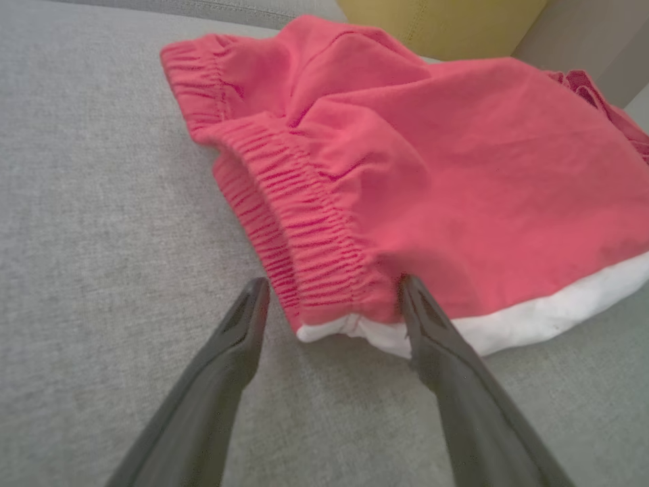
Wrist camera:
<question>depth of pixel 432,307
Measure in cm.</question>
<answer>Approx. 8.8cm</answer>
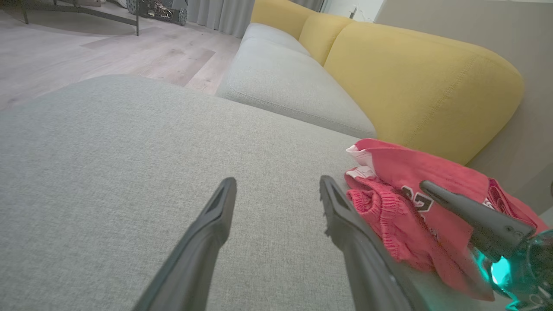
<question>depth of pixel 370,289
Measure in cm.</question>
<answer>Approx. 5.9cm</answer>
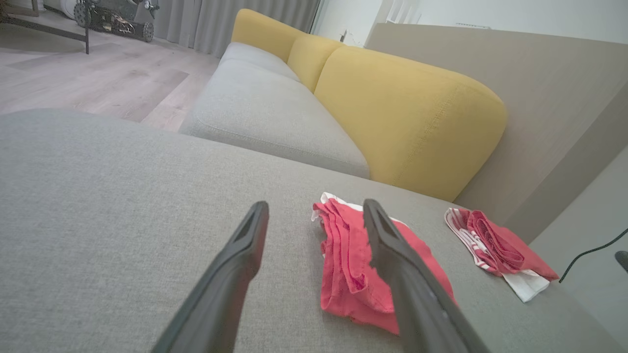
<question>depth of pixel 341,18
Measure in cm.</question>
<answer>Approx. 228.0cm</answer>
